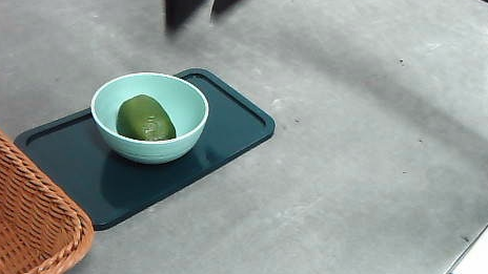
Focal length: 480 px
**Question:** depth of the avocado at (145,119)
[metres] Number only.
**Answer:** 0.51

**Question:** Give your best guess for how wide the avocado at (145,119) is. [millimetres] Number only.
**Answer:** 57

